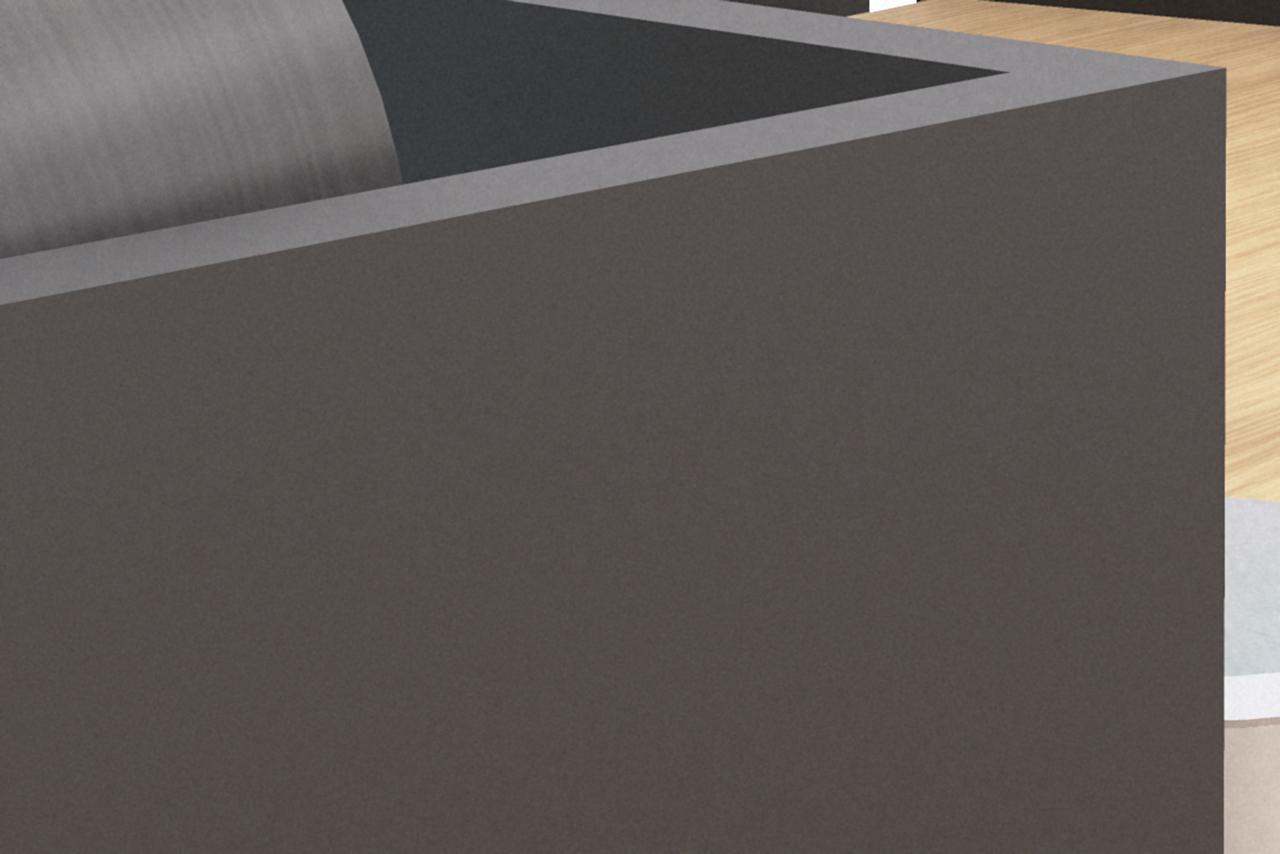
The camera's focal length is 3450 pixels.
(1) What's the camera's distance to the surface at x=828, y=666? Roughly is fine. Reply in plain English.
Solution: The distance from the camera to the surface at x=828, y=666 is 12 inches.
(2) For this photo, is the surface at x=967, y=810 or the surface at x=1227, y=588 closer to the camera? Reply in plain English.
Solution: In this photo, of the surface at x=967, y=810 and the surface at x=1227, y=588, the one closer to the camera is the surface at x=967, y=810.
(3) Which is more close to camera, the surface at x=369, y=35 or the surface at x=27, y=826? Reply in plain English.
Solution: Between the surface at x=369, y=35 and the surface at x=27, y=826, the one closer to the camera is the surface at x=27, y=826.
